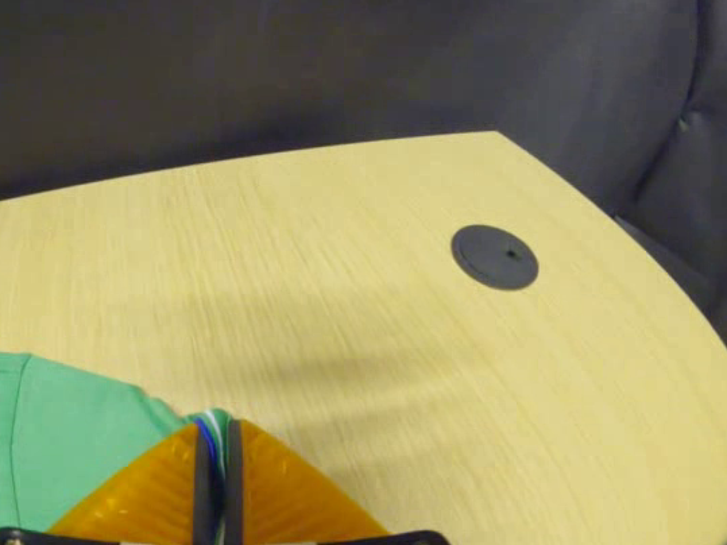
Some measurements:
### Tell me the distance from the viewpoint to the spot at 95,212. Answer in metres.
Its depth is about 0.200 m.

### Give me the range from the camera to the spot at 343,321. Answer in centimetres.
Close to 18.2 cm.

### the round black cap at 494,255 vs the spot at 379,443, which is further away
I think the round black cap at 494,255.

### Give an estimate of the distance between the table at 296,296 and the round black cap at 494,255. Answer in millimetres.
Close to 113 mm.

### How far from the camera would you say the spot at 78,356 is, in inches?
Looks like 5.5 in.

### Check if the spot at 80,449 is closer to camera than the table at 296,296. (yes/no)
yes

